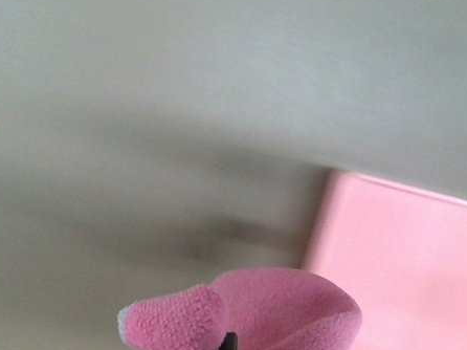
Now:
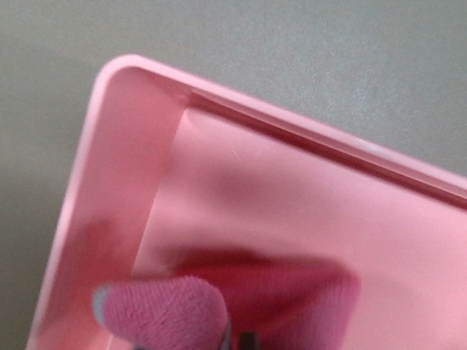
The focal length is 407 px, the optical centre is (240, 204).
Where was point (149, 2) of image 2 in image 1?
[311, 118]
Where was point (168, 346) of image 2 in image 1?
moved
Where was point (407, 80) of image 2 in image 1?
[460, 145]
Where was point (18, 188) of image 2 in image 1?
[236, 228]
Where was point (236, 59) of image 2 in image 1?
[363, 144]
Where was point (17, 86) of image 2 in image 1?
[234, 170]
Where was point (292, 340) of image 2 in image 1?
moved
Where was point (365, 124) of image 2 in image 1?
[439, 171]
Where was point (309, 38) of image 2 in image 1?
[404, 128]
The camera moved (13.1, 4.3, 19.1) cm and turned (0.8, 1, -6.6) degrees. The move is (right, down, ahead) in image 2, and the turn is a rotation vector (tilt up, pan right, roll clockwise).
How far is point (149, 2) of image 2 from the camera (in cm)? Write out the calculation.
Match in image 1: (311, 118)
Lens distortion: small
With the camera's turn undone = (311, 118) rotated by (-0.8, -1, 6.6) degrees = (313, 132)
Parallax in x = 313 - 149 = 164 px
Pixels from centre = 313 - 240 = 73 px
Depth = (focal length × move right - pixels from centre × move ahead) / parallax = (407 × 13.1 - 73 × 19.1) / 164 = (5331.7 - 1394.3) / 164 = 3937.4 / 164 = 24.0 cm
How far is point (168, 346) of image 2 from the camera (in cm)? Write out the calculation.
Match in image 1: it moved, so can't triangulate
Depth ≈ 13.3 cm
